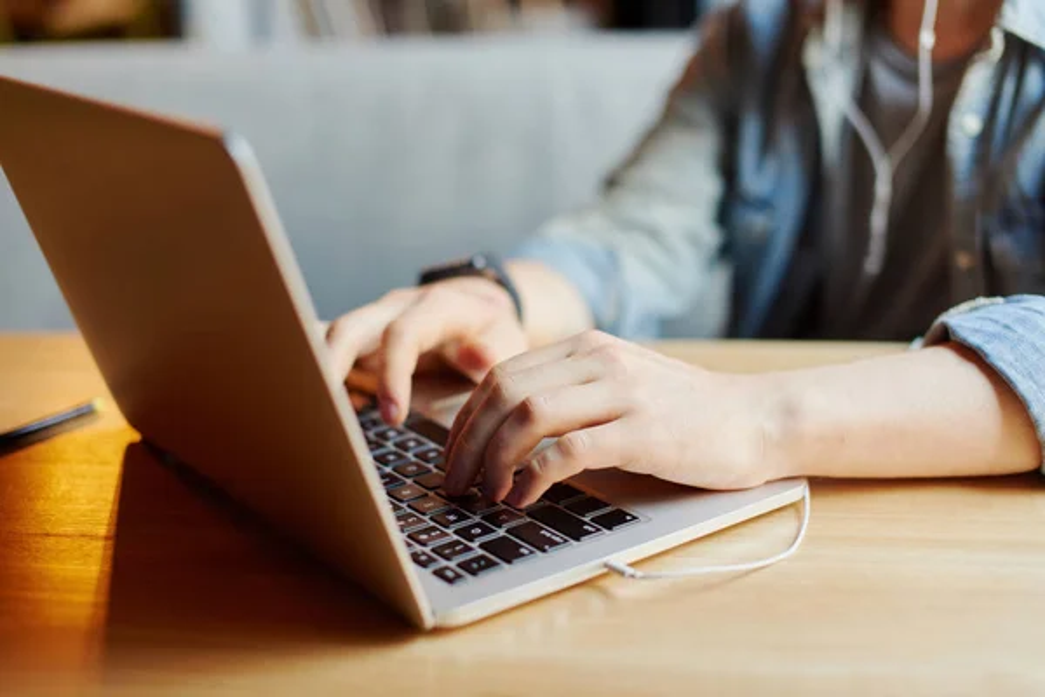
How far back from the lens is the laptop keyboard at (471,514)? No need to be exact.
About 84 cm
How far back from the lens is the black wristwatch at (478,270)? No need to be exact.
About 116 cm
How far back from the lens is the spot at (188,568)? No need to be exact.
About 82 cm
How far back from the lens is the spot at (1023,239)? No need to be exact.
About 136 cm
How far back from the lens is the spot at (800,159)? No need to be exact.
About 150 cm
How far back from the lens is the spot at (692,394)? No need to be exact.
About 89 cm
